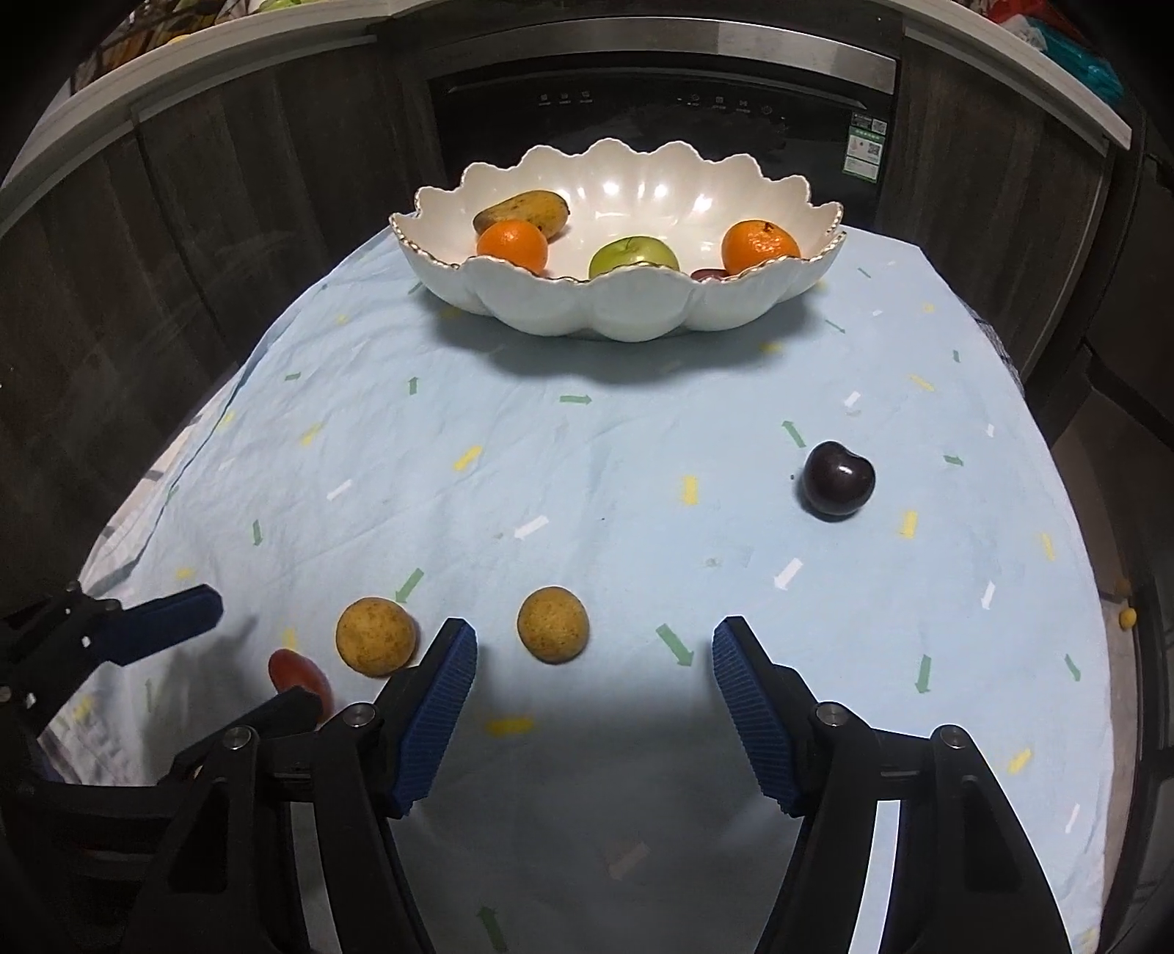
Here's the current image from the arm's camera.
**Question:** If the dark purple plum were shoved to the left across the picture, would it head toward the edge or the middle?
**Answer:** the middle

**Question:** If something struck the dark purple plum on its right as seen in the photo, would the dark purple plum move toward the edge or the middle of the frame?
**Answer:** the middle

